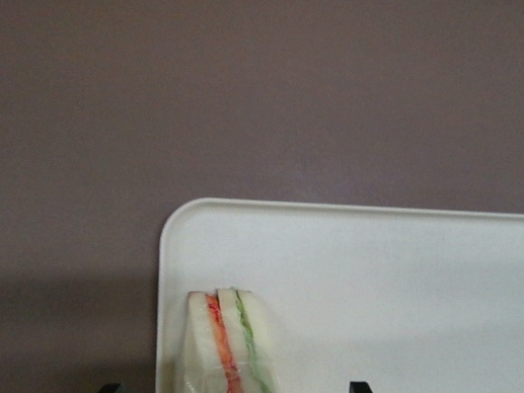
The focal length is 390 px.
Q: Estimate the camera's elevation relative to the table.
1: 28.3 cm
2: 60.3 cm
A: 1
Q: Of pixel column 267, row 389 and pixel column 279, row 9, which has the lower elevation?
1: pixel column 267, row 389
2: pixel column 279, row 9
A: 2
